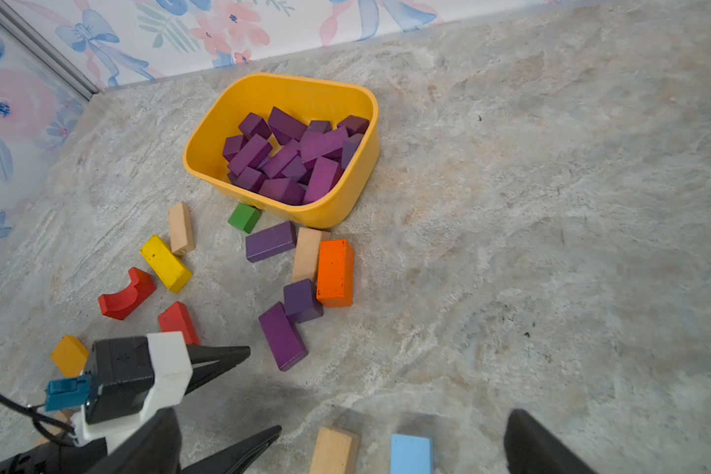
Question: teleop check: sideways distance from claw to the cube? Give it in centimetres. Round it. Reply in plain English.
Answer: Centering the tool tip on the cube calls for a sideways translation of 5 centimeters left.

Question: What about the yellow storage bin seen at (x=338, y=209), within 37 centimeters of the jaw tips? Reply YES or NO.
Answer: YES

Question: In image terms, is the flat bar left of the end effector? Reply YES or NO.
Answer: YES

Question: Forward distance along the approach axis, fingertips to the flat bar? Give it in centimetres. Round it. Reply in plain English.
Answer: Along where the gripper points, the separation between its tips and the flat bar is 21 centimeters.

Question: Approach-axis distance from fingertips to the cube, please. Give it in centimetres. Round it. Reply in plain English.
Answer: The approach depth from the fingertips to the cube is about 23 centimeters.

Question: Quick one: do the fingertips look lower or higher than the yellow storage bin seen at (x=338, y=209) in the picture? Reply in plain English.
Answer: In the picture, the fingertips appear lower than the yellow storage bin seen at (x=338, y=209).

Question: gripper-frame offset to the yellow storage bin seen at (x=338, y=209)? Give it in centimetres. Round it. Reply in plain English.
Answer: The fingertips will meet the yellow storage bin seen at (x=338, y=209) after a gripper-frame move of 2 centimeters left, 5 centimeters down and 29 centimeters forward.

